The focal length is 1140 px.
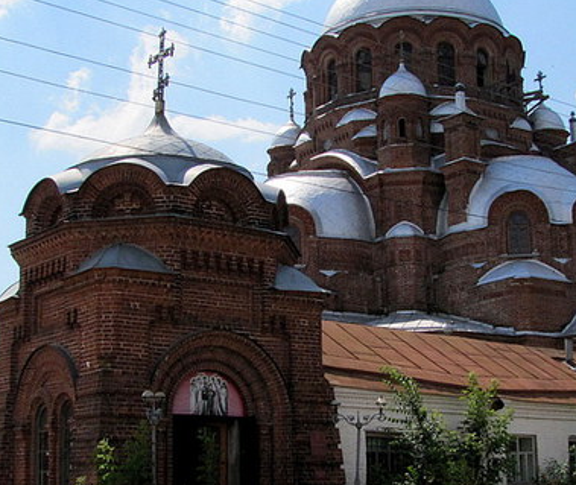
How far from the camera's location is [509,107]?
4183cm

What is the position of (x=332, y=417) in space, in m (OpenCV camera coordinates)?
(0.71, 2.83, 18.32)

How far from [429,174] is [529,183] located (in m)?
3.47

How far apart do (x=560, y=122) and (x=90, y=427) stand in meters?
30.9

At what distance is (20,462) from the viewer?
1822 centimetres

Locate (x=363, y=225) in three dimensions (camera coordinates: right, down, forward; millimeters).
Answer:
(2578, -564, 38525)

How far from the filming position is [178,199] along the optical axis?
697 inches

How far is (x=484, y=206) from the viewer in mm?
36770

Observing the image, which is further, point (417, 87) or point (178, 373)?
point (417, 87)

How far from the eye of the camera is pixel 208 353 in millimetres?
17398

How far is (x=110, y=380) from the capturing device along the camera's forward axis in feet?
53.5

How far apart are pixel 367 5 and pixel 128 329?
94.1ft

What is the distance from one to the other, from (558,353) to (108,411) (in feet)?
51.6

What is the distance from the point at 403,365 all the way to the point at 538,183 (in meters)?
16.3

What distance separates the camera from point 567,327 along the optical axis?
115 ft

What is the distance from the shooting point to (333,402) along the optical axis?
18.5 metres

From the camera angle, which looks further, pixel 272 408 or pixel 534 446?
pixel 534 446

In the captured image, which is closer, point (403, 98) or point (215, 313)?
point (215, 313)

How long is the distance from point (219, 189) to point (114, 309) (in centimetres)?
291

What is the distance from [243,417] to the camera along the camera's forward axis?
1767 cm

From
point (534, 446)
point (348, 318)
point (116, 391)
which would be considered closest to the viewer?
point (116, 391)

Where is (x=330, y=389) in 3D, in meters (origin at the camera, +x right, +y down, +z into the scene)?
(0.69, 2.40, 18.42)

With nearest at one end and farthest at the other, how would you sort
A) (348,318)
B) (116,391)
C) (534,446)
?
(116,391) → (534,446) → (348,318)
